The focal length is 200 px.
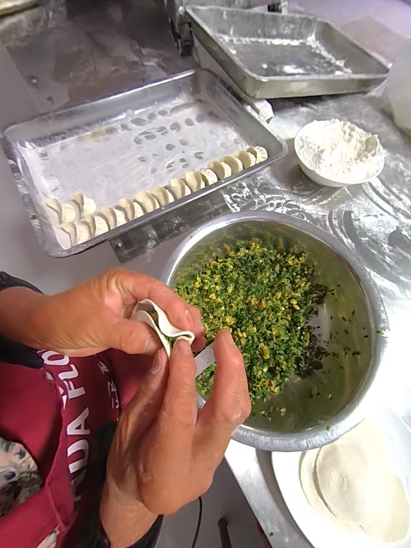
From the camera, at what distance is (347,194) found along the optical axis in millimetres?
417

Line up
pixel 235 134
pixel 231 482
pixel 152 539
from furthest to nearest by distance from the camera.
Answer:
pixel 231 482 → pixel 235 134 → pixel 152 539

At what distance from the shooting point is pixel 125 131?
1.541ft

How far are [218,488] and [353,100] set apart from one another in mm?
1274

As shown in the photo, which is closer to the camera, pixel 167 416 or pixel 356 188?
pixel 167 416

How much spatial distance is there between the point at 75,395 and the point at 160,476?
0.594ft

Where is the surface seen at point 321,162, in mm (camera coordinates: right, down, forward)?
(212, -202, 365)

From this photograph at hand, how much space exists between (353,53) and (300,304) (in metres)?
0.730

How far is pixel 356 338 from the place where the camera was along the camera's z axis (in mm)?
263

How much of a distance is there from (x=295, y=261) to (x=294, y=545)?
347 mm

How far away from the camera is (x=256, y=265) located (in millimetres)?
312

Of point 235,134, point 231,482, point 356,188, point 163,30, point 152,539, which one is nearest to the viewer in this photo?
point 152,539

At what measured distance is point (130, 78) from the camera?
57.3 cm

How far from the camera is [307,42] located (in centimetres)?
59.6

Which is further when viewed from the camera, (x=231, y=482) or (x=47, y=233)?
(x=231, y=482)

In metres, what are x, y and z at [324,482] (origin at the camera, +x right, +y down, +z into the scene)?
(0.142, 0.249, 0.240)

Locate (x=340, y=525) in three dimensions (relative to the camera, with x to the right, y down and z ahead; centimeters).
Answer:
(15.4, 28.8, 23.1)

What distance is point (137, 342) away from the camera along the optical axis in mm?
140

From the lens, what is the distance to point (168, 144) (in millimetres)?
455

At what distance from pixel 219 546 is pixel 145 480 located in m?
0.833

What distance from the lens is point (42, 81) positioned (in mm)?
540

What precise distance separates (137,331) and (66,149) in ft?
1.656

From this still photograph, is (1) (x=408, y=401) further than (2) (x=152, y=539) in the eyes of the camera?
Yes
